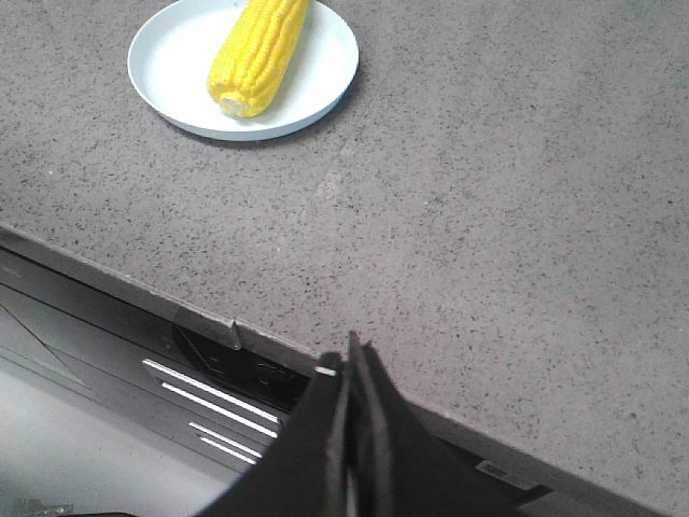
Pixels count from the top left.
Question: From the camera, how far is point (437, 191) (cm)? Roughly is fine. Write numbers in words.
Answer: Thirty-eight centimetres.

Question: the depth at point (360, 299) (cm)? Roughly is fine. Write numbers in words.
Answer: Thirty-three centimetres.

Question: Give me the depth of point (342, 441). Give it in cm. Roughly is fine. Write numbers in words.
Answer: Eight centimetres.

Question: Compute the depth of point (104, 23) in camera coordinates. Give it in cm. Roughly is fine. Write numbers in words.
Answer: Forty-eight centimetres.

Question: Which is nearer to the camera, would you say: point (475, 333) or point (237, 353)?
Answer: Point (475, 333).

Question: Camera distance of point (38, 375) (cm)? Roughly is fine. Write numbers in words.
Answer: One hundred sixteen centimetres.

Question: Kindly provide the distance between point (38, 375) and point (360, 299). Give it in cm. Roughly is fine. Write numbers in words.
Answer: One hundred nine centimetres.

